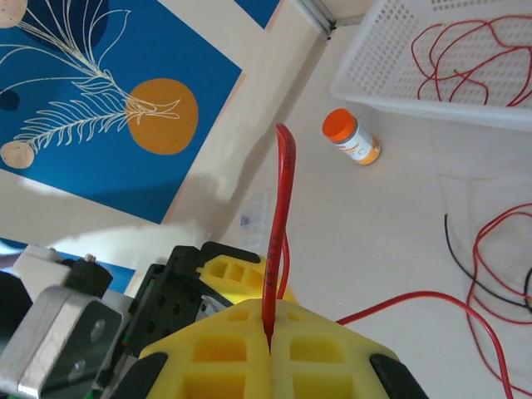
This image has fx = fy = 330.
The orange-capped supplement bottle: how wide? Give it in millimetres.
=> roughly 45 millimetres
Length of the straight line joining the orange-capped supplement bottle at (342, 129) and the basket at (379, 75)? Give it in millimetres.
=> About 168 millimetres apart.
